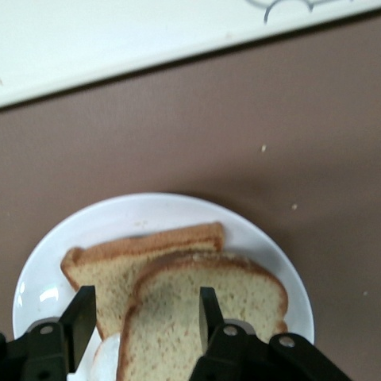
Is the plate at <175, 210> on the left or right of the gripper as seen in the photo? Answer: right
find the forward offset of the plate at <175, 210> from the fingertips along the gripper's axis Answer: 4.8 cm
